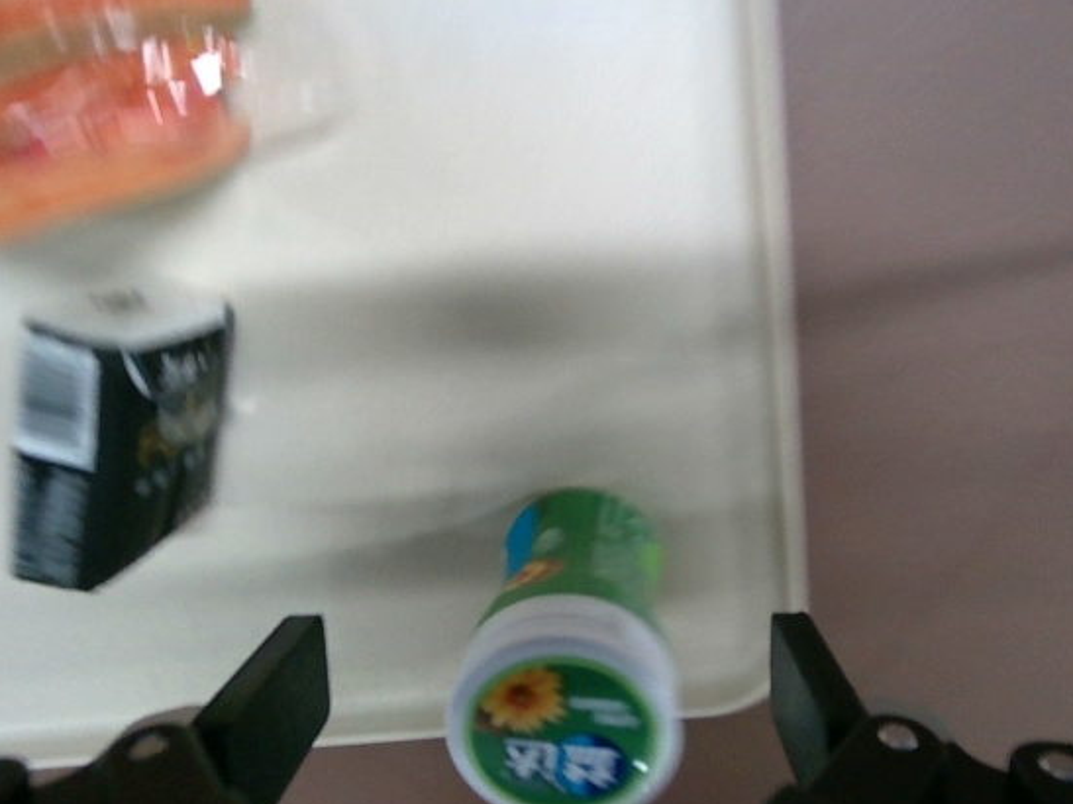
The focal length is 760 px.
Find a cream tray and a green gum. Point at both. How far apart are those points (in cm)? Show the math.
Cream tray: pixel (516, 187), depth: about 22.3 cm
Green gum: pixel (565, 665), depth: about 16.6 cm
Gap in the image plane: about 12.0 cm
Depth gap = 22.3 - 16.6 = 5.7 cm
Total distance = sqrt(gap in the image plane^2 + depth gap^2) = sqrt(12.0^2 + 5.7^2) = 13.3 cm
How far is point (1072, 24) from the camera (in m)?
0.207
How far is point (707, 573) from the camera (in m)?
0.254
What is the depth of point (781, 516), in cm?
24.8
